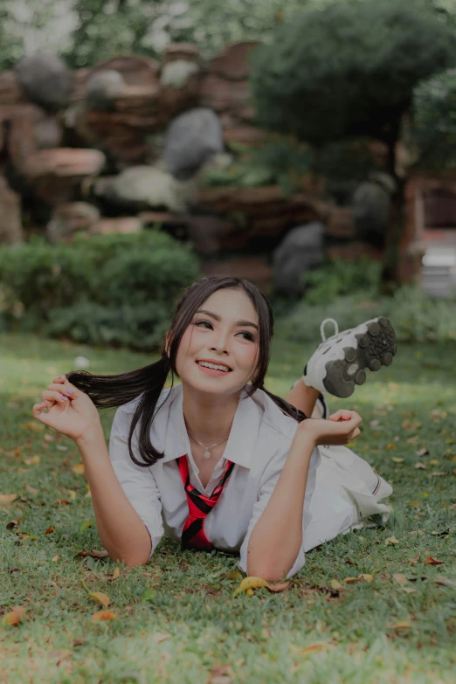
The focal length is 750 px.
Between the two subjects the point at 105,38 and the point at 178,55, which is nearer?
the point at 178,55

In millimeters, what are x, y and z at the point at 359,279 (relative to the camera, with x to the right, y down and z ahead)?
(2300, -1085, 13102)

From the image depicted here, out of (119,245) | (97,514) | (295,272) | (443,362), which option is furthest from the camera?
(295,272)

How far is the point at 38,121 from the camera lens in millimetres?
15430

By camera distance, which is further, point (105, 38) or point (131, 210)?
point (105, 38)

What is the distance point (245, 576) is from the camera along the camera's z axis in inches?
97.3

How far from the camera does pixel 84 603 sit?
2.31 m

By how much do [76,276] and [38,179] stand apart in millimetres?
4551

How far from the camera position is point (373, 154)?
1216 centimetres

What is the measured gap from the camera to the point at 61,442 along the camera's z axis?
4.97 meters

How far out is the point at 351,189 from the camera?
14.6m

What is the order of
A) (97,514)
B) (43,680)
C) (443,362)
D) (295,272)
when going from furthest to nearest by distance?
(295,272) → (443,362) → (97,514) → (43,680)

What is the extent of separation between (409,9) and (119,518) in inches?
395

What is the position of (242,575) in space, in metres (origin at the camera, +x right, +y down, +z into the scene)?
(0.05, 0.78, 2.51)

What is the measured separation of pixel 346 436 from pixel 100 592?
2.98ft

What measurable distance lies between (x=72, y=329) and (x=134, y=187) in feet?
15.1

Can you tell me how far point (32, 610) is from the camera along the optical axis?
7.42ft

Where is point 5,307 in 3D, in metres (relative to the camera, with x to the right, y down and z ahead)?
(-3.44, -0.53, 11.58)

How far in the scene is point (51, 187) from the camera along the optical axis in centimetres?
1449

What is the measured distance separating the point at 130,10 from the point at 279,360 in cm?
1459

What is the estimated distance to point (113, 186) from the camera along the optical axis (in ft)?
47.0

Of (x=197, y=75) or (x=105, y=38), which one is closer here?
(x=197, y=75)

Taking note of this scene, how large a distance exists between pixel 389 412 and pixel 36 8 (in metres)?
19.1
